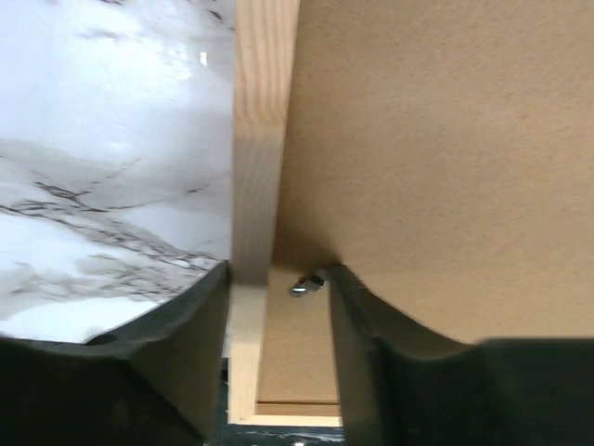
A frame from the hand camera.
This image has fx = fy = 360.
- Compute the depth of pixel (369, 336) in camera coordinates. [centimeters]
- Around 7.9 centimeters.
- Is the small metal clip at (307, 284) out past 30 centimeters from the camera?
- No.
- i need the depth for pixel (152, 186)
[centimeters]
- Around 13.4 centimeters.
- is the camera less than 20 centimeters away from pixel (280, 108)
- Yes.
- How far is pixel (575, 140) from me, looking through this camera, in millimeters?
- Around 122 millimeters.
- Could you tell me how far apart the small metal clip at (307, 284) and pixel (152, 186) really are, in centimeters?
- Around 7.4 centimeters.
